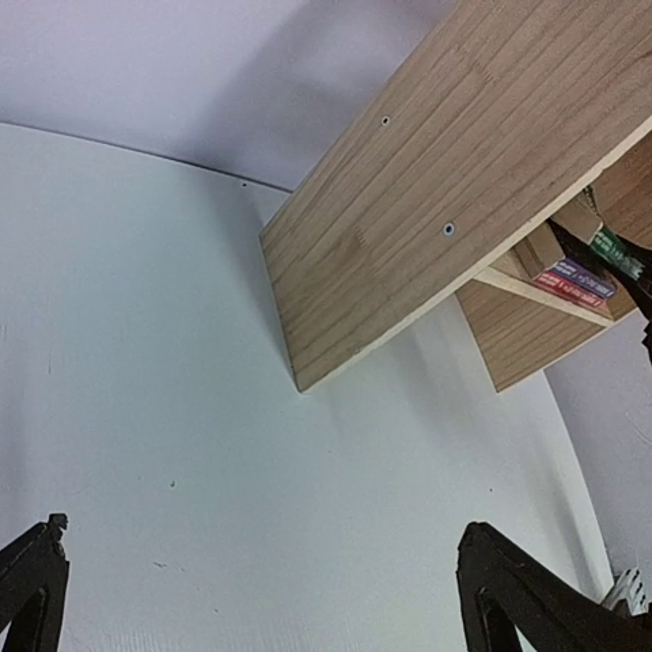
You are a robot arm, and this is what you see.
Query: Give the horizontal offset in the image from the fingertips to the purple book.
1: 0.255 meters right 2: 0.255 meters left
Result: 1
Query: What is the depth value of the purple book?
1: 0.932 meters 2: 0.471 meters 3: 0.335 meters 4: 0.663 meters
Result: 3
